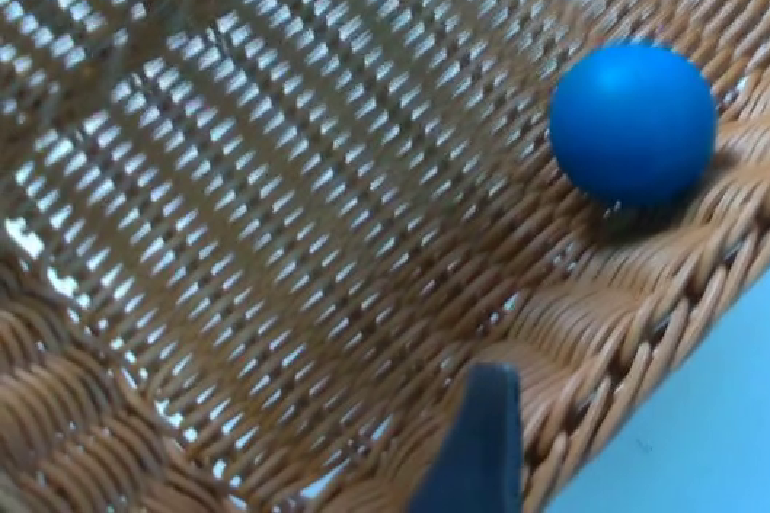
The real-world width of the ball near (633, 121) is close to 5 cm.
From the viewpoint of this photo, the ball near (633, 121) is 23 cm away.
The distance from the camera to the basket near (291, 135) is 27 cm.
